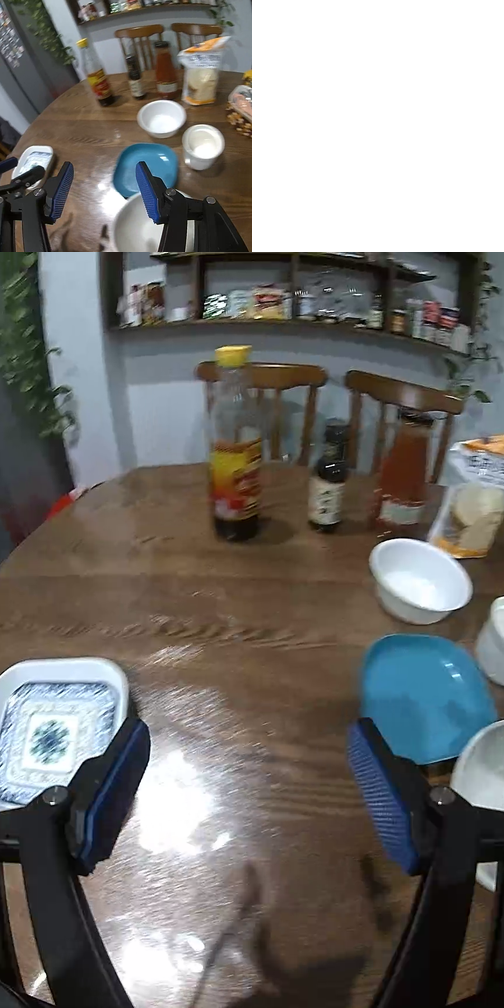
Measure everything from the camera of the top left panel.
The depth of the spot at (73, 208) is 268 mm.
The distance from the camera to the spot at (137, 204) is 220 mm.
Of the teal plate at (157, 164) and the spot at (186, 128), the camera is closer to the teal plate at (157, 164).
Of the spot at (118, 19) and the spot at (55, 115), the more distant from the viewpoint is the spot at (118, 19).
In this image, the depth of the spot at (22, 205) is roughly 61 mm.
